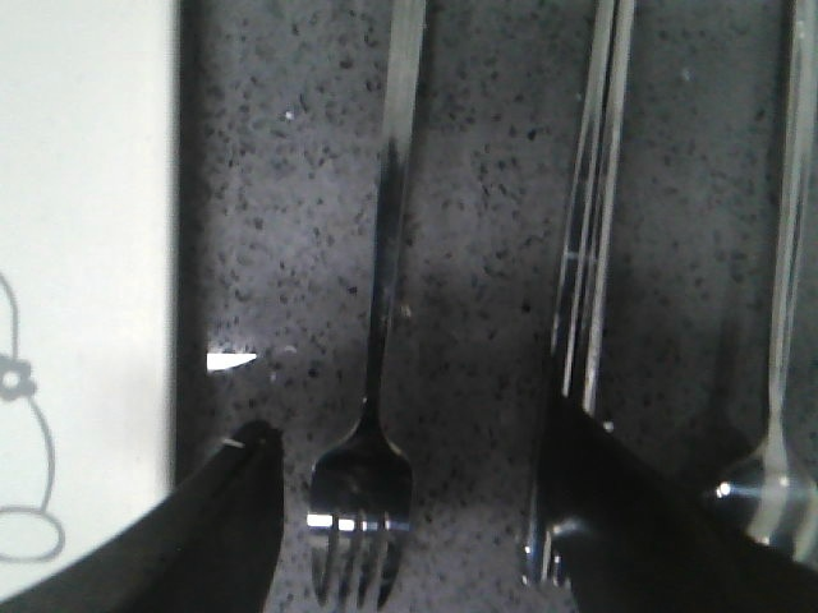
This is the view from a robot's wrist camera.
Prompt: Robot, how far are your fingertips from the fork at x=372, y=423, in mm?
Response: 39 mm

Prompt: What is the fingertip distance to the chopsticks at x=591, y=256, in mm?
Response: 70 mm

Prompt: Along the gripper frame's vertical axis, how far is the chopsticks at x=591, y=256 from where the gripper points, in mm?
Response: 25 mm up

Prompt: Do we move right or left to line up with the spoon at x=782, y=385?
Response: right

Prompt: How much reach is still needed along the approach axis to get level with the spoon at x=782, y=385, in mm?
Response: 44 mm

